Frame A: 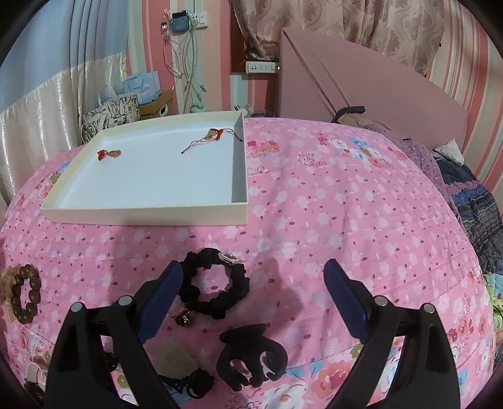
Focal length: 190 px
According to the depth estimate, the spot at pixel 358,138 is 14.1 inches from the camera.
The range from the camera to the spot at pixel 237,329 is 4.2 inches.
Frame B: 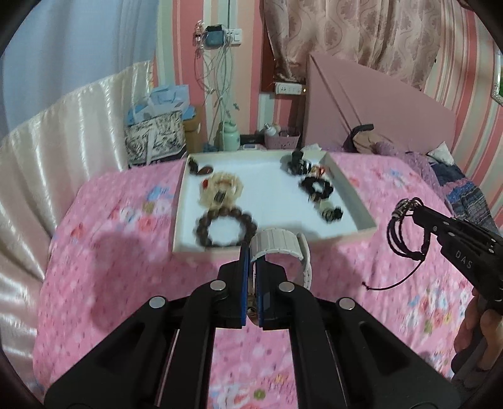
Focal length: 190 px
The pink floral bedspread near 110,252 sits 9.9 inches from the camera.
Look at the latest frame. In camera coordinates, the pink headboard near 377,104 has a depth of 36.7 inches.
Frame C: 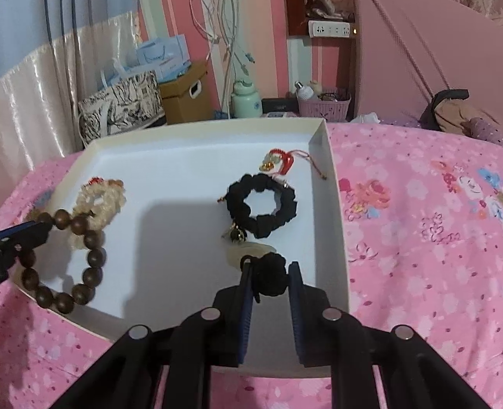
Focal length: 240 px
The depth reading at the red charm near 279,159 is 9.8 inches.
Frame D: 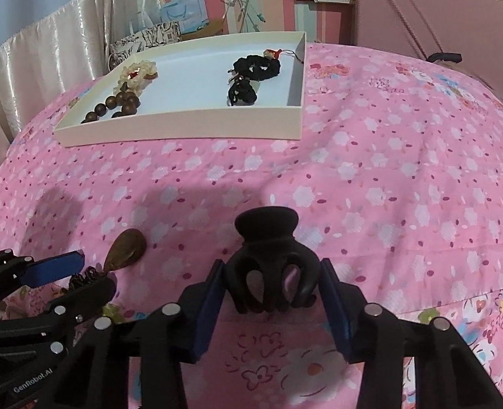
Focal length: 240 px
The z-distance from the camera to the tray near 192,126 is 8.2 inches.
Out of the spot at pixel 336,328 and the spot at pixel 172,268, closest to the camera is the spot at pixel 336,328.
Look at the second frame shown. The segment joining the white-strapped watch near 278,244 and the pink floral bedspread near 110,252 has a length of 11.5 inches.
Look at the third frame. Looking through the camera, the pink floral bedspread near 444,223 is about 6.5 inches away.
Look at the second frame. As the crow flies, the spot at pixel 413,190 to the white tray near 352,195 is 10.3 inches.
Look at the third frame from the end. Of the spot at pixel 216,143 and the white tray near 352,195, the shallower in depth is the white tray near 352,195.
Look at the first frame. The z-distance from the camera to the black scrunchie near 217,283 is 6.4 inches.
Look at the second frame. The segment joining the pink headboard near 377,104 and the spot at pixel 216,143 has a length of 41.5 inches.
